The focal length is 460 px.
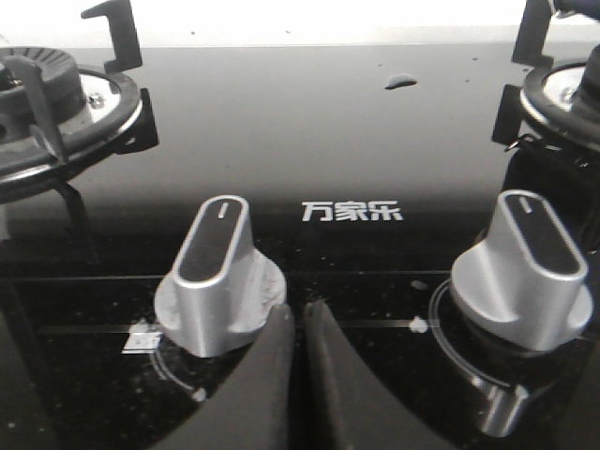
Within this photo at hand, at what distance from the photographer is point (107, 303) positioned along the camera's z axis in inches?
6.88

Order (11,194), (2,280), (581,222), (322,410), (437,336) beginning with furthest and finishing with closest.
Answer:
(11,194) > (581,222) > (2,280) > (437,336) > (322,410)

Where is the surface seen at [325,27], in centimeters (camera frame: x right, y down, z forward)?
(2.9, -20.3, 52.8)

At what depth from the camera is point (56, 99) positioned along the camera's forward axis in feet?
0.918

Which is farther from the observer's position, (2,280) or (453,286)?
(2,280)

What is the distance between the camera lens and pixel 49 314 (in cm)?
17.1

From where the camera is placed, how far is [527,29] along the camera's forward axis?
13.40 inches

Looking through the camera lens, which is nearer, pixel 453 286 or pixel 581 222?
pixel 453 286

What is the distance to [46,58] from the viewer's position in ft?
1.015

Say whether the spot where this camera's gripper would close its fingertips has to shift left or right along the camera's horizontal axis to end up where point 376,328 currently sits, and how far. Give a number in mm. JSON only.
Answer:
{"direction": "right", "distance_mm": 27}

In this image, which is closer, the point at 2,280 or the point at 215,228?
the point at 215,228

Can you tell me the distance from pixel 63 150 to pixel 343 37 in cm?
33.5

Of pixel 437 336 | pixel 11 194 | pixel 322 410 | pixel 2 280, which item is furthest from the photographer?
pixel 11 194

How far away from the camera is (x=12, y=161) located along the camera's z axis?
0.781 ft

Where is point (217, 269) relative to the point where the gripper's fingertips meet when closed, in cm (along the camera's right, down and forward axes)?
(-2.3, -1.5, 1.3)

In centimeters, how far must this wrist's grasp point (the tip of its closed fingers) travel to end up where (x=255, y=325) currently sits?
2.7

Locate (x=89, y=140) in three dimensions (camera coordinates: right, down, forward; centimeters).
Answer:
(-12.1, -3.8, 26.7)

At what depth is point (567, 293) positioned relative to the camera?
0.415 feet

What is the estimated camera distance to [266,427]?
2.53 inches

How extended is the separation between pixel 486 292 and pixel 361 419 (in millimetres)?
95

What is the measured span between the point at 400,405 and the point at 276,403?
0.019m

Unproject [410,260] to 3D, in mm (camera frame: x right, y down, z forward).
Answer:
(46, 22, 193)

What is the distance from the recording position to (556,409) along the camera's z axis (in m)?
0.138

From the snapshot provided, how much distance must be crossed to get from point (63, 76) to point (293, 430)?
26.6cm

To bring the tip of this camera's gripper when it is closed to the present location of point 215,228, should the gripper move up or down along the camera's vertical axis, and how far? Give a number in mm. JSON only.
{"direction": "up", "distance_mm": 26}

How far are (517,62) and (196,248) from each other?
32.3 cm

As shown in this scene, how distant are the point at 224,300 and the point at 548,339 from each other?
0.095m
